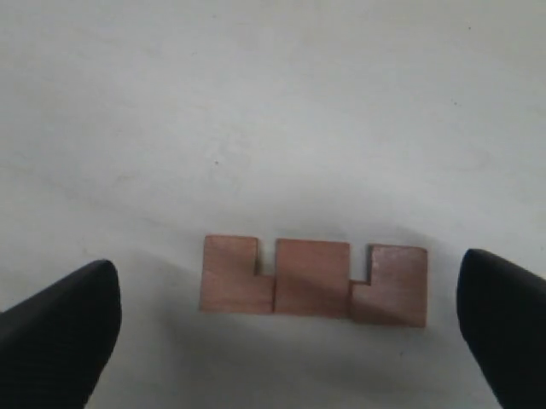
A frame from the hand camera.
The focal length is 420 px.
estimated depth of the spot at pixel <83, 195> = 6.0in
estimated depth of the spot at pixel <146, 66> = 6.2in
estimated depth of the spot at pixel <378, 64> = 5.9in
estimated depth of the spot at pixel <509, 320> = 3.8in
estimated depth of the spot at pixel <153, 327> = 5.8in
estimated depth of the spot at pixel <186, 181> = 6.0in
